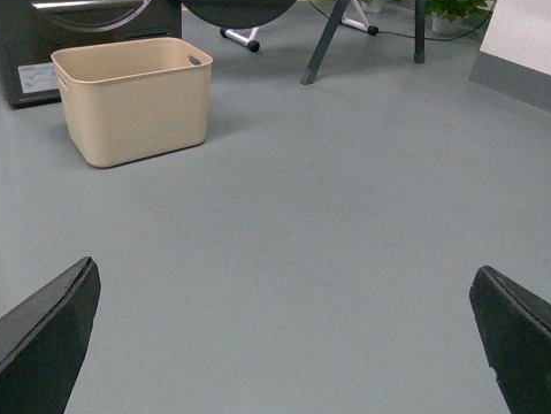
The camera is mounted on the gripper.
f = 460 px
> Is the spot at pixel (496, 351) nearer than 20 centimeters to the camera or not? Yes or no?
Yes
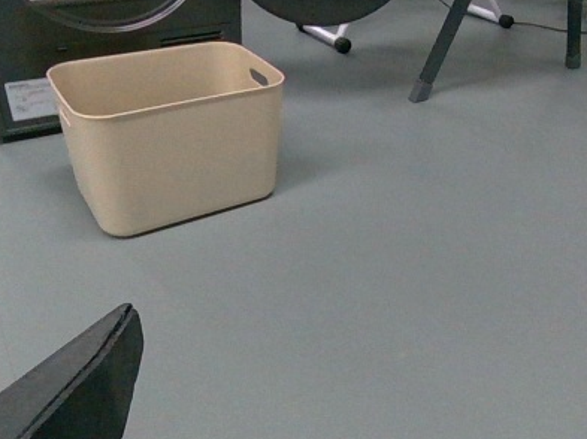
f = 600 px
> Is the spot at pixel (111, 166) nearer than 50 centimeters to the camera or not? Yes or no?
No
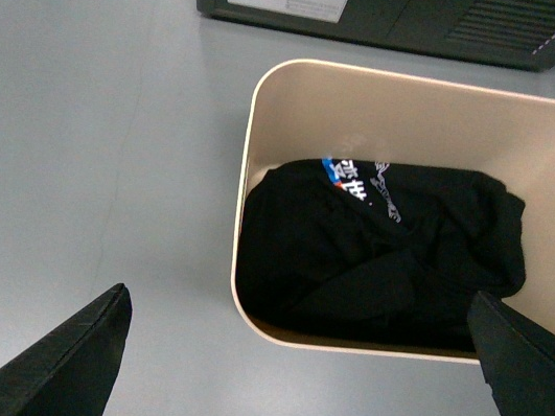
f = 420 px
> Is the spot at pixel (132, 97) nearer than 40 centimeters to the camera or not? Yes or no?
No
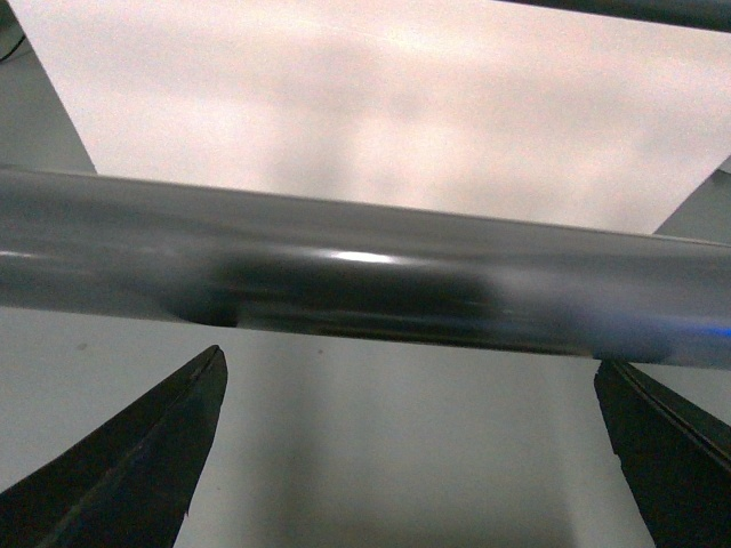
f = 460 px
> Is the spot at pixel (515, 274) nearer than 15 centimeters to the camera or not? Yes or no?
Yes
